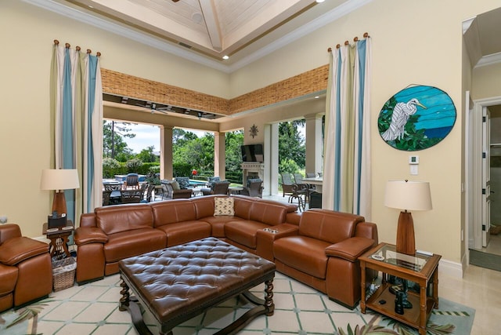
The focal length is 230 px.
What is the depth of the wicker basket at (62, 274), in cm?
268.9
